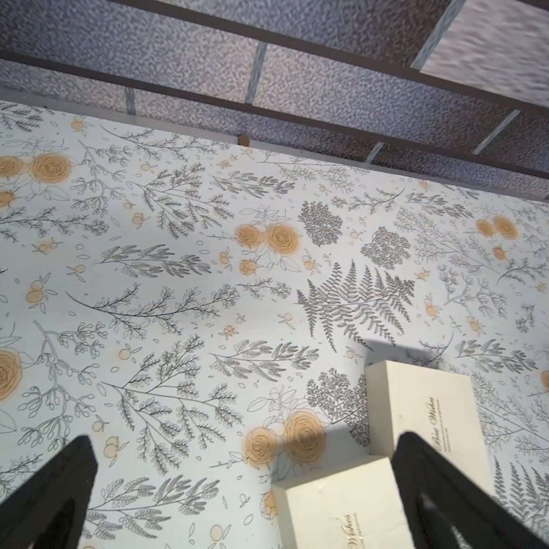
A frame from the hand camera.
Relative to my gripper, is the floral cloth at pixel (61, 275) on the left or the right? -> left
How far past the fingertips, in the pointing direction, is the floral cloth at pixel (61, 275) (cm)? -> ~19.3 centimetres
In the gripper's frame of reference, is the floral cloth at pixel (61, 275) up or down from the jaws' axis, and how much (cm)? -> down: 4.4 centimetres
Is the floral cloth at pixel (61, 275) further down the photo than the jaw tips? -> no
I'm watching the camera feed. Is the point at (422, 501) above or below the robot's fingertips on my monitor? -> below
